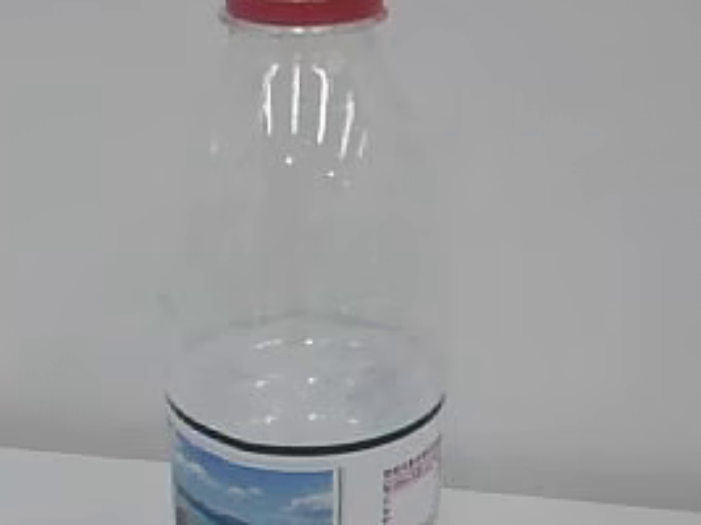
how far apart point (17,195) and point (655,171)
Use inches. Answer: I'd say 9.0in.
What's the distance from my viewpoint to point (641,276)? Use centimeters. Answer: About 45.8cm.
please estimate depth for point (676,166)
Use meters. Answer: 0.441m from the camera.
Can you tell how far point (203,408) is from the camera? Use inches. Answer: Close to 10.5in.
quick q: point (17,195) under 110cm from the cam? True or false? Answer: True.
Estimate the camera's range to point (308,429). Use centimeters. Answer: Its depth is about 26.1cm.
